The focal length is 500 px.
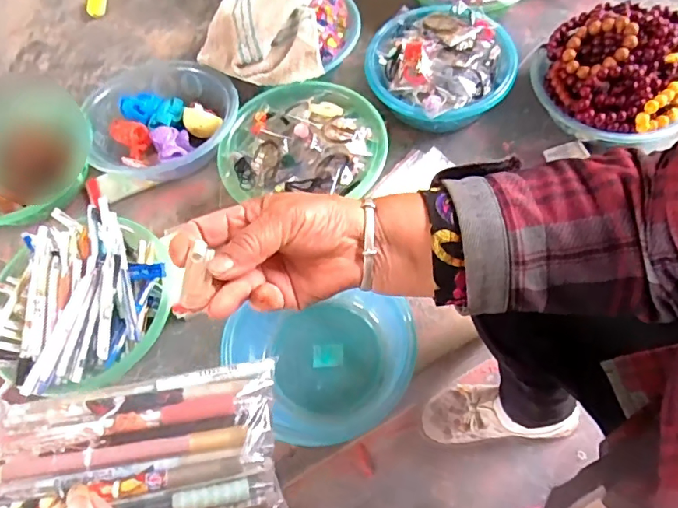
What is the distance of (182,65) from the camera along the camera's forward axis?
0.83 m

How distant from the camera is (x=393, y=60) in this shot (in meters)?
0.77

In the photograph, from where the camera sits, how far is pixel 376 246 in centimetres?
32.5

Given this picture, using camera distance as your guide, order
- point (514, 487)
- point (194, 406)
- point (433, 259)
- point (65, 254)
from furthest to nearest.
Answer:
point (514, 487) → point (65, 254) → point (433, 259) → point (194, 406)

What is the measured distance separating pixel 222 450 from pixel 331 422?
1.124ft

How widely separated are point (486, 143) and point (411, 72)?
6.33 inches

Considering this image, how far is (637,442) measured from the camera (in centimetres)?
34.4

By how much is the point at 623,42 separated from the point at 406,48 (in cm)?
29.4

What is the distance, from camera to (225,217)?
1.074ft

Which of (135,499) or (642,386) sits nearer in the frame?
(135,499)

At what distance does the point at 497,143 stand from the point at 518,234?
1.672 ft

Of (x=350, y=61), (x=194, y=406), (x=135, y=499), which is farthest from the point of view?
(x=350, y=61)

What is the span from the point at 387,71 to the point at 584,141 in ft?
1.05

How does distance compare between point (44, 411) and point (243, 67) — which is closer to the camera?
point (44, 411)

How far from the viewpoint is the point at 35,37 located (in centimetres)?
100.8

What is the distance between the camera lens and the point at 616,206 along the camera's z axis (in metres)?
0.32

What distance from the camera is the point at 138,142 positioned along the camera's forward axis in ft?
2.64

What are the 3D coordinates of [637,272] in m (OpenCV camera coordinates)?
(0.198, 0.013, 0.317)

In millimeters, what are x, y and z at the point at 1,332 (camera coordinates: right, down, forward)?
(-402, 95, 618)

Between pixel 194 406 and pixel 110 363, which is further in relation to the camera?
pixel 110 363

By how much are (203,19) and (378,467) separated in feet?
2.84

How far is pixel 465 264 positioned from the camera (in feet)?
1.04

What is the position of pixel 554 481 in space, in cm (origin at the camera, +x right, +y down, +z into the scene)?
(32.3, 34.1, 71.2)
